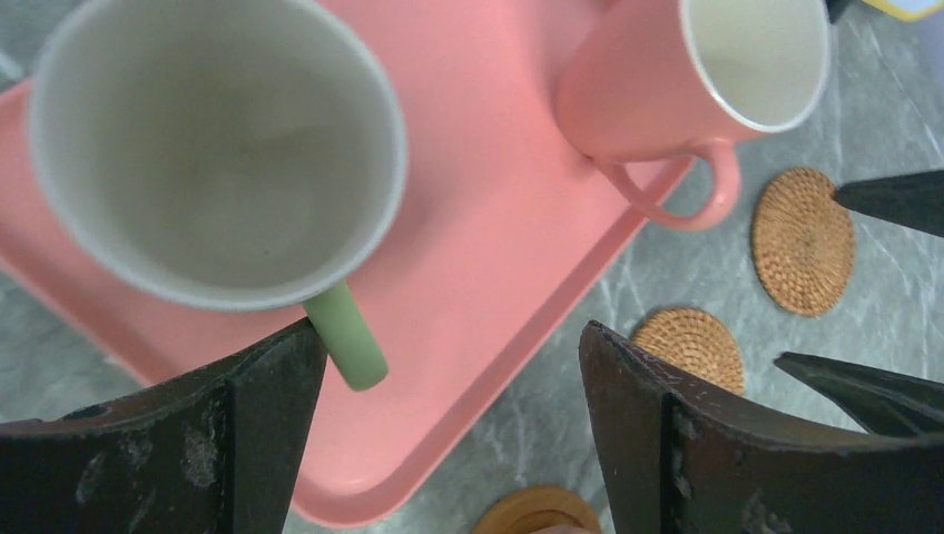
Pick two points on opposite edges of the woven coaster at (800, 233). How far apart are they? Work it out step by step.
Physical size: about 10.5 cm
Edges: (803, 168), (803, 315)
Size in pixels = 315 - 168 = 147 px
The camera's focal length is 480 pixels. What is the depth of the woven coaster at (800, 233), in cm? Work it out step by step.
Distance = focal length * physical size / size in pixels = 480 * 10.5 / 147 = 34.3 cm
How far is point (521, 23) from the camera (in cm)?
25.8
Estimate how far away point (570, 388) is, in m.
0.269
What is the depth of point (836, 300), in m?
0.353
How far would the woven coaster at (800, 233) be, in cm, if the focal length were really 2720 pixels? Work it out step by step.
Distance = focal length * physical size / size in pixels = 2720 * 10.5 / 147 = 194.3 cm
